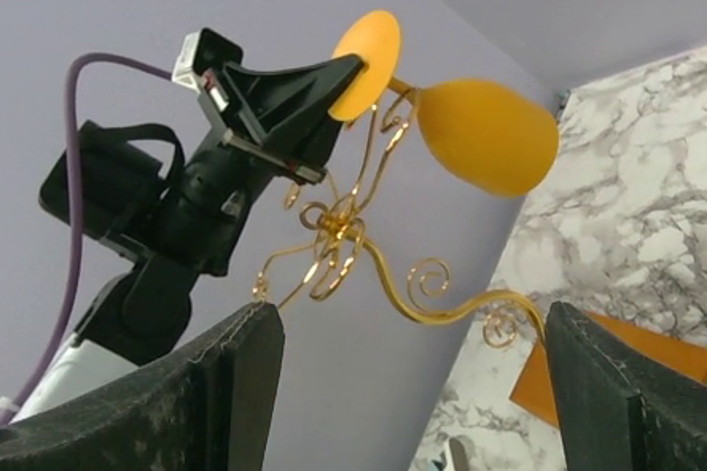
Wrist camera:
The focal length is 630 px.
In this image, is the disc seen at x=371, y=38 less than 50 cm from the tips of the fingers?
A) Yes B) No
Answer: A) Yes
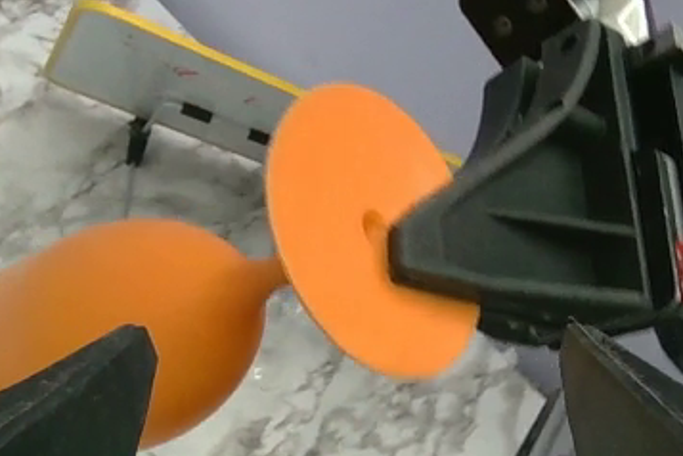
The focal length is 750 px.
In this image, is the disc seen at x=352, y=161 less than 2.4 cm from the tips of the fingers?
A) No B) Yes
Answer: A) No
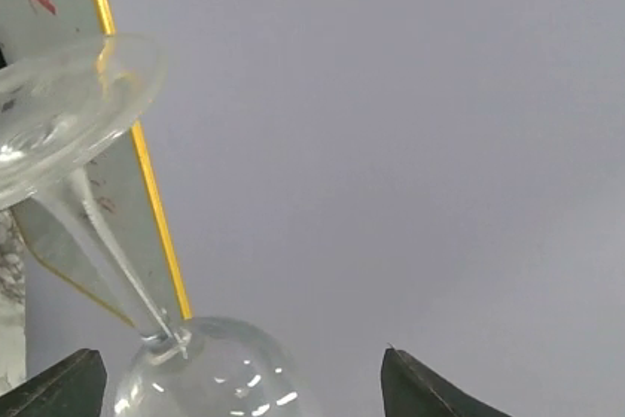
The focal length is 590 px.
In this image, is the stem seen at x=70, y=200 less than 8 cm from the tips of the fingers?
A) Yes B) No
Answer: A) Yes
